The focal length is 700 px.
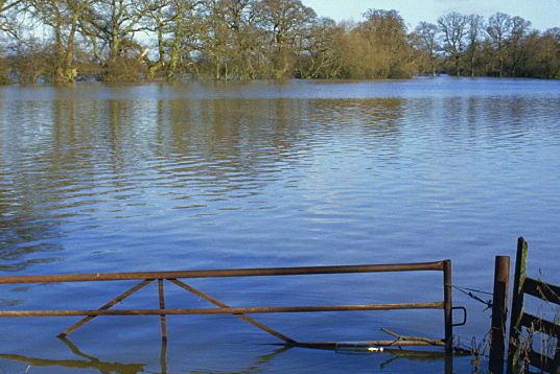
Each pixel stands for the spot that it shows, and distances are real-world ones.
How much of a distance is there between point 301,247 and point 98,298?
3560 millimetres

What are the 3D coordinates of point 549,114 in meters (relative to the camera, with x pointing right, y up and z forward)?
(14.80, 4.00, 38.32)

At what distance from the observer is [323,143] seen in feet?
82.3

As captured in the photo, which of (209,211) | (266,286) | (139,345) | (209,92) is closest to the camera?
(139,345)

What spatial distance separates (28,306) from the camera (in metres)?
8.80

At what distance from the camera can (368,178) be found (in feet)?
58.6

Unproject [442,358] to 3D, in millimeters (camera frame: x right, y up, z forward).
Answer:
(1612, -1696, 7086)

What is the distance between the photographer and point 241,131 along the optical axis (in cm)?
2886

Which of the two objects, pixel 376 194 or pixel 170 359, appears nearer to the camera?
pixel 170 359

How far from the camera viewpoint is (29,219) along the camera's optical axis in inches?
522

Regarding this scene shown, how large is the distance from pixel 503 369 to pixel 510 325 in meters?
0.42

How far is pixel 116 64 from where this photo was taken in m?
71.9

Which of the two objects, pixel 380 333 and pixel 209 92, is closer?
pixel 380 333

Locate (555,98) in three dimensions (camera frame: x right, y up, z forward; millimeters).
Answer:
(21557, 6922, 54459)

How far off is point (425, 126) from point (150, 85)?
1771 inches

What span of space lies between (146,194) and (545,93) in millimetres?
56290

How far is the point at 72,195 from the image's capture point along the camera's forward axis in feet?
50.9

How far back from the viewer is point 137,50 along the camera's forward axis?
74.4 m

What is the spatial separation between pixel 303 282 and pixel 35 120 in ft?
82.0

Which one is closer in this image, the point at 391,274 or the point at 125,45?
the point at 391,274

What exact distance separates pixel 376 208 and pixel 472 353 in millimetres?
7544

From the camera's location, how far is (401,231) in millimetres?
12436

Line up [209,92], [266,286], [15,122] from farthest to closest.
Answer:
[209,92] → [15,122] → [266,286]
